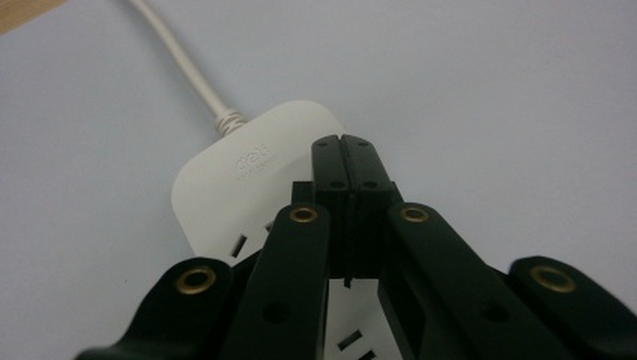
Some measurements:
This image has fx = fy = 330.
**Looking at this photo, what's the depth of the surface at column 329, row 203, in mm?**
84 millimetres.

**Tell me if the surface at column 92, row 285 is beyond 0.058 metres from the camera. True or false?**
True.

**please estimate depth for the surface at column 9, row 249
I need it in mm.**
151 millimetres.

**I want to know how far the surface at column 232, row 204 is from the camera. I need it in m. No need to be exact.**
0.11 metres.

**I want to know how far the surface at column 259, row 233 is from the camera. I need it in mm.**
108 millimetres.

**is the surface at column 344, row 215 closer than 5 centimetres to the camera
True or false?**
False.

